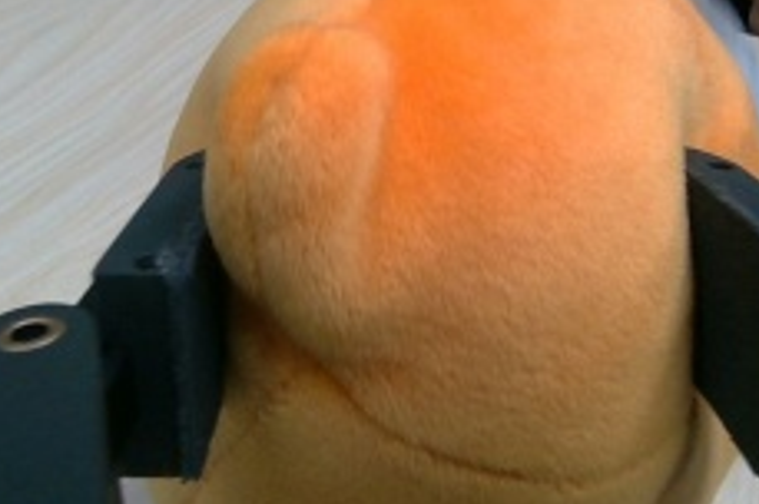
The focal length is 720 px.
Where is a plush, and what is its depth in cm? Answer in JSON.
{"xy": [468, 74], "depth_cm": 7.4}
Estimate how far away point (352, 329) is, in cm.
7.0
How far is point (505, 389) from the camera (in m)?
0.069
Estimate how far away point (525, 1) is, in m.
0.079
